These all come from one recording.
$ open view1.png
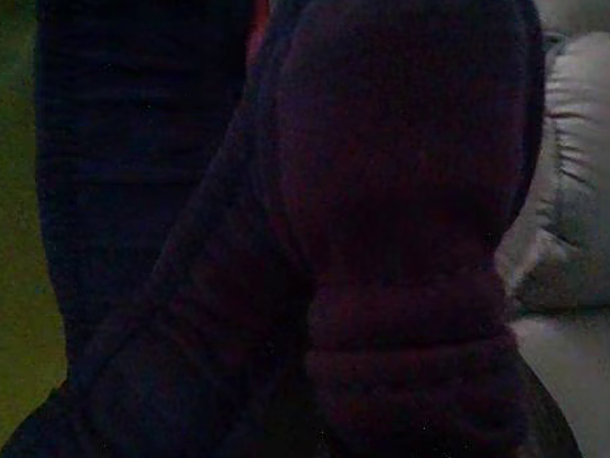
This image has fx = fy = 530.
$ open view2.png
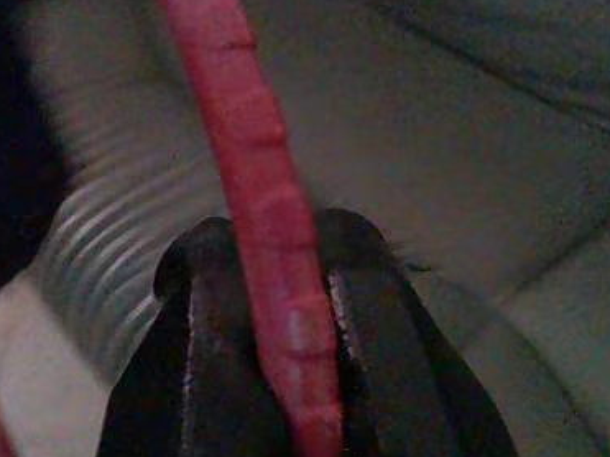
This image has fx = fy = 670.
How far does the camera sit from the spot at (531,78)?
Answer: I'd estimate 68.0 cm.
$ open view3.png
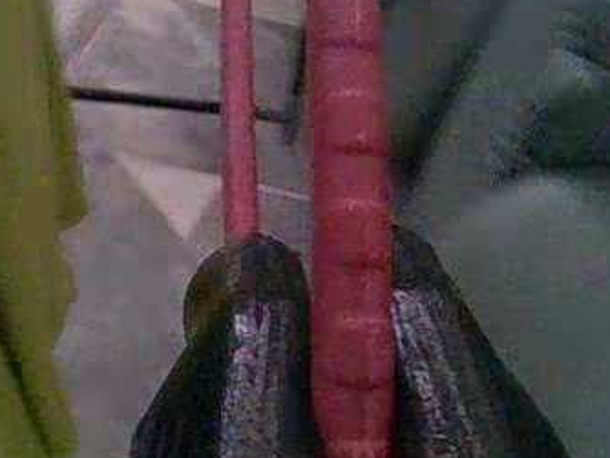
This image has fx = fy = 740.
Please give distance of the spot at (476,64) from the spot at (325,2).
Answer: 50.7 cm
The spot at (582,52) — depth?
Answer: Estimated at 45.8 cm.
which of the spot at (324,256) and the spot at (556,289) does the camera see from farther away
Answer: The spot at (556,289) is more distant.
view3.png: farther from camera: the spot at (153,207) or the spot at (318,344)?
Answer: That would be the spot at (153,207).
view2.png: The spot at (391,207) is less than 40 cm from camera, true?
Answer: No
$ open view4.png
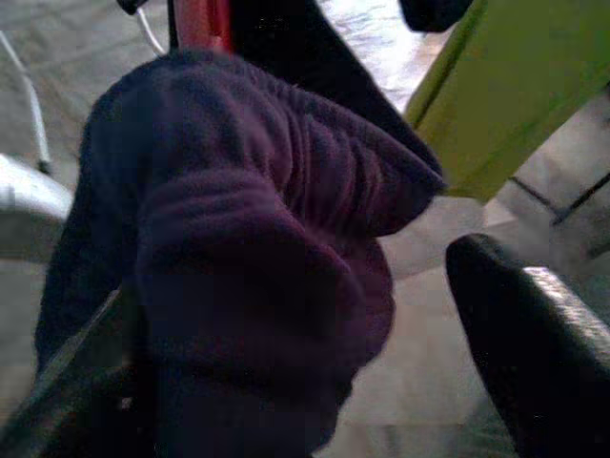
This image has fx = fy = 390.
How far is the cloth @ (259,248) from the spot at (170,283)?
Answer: They're about 1.6 cm apart.
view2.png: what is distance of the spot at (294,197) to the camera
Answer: 6.7 cm from the camera.
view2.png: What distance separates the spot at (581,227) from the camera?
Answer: Somewhere near 58.0 cm.
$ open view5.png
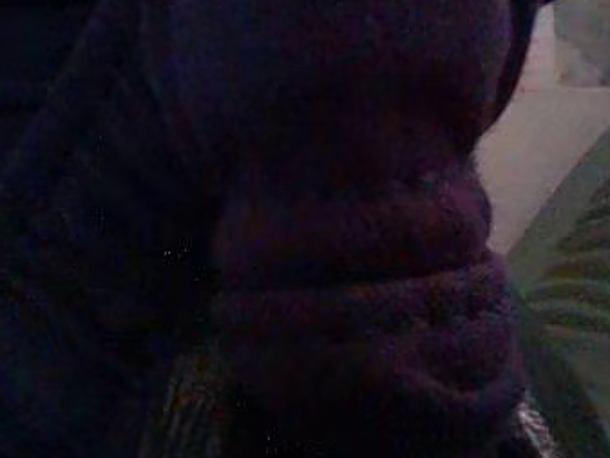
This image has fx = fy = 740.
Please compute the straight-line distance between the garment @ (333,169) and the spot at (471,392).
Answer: Straight line: 2.1 cm.
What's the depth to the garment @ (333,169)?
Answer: Close to 5.9 cm.
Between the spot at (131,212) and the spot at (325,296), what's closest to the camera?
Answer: The spot at (325,296), I think.
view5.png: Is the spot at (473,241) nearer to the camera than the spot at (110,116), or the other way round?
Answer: The spot at (473,241) is closer to the camera.
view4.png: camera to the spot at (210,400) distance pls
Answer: I'd estimate 6.3 cm.
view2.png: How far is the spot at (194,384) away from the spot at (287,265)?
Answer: It comes to 1.4 cm.
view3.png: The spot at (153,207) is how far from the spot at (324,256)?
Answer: About 85.3 cm.
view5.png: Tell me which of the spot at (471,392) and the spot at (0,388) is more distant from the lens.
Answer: The spot at (0,388) is deeper.
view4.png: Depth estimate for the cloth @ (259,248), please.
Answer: Estimated at 6.6 cm.
